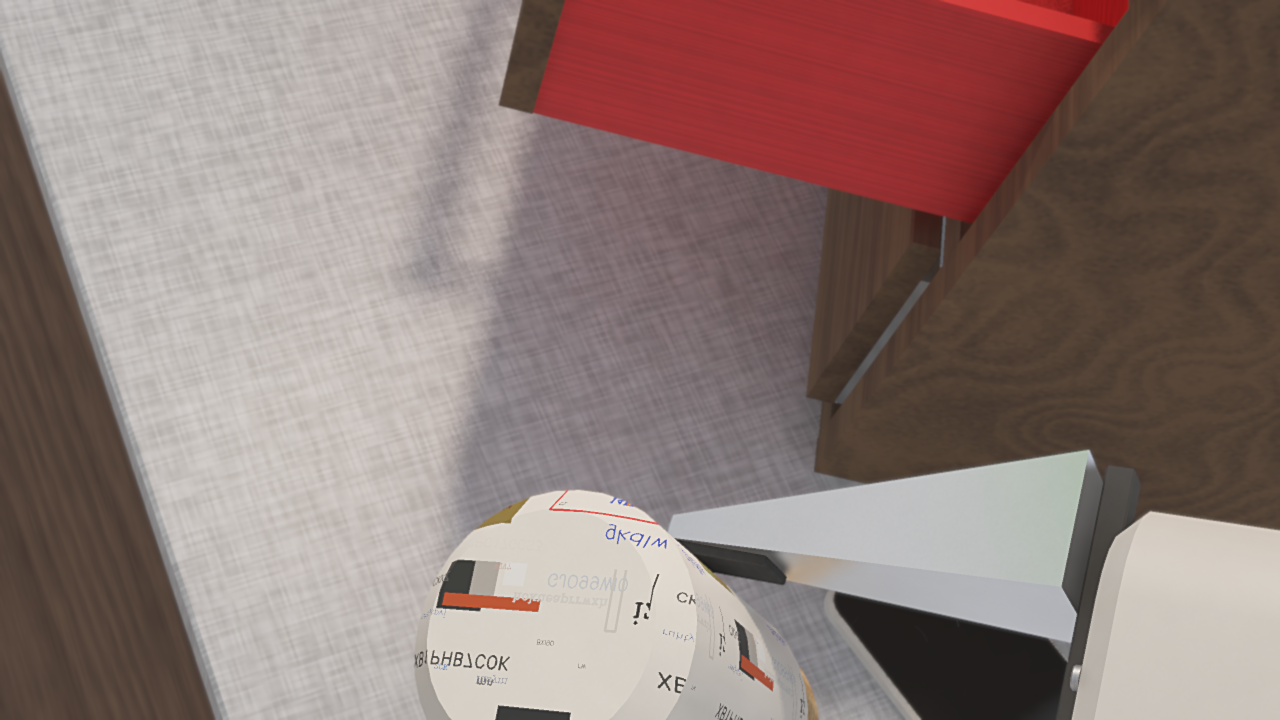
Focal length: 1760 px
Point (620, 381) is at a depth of 746 mm.
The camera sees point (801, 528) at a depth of 368 mm.
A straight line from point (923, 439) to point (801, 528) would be 349 mm long.
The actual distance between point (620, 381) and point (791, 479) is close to 83 mm.
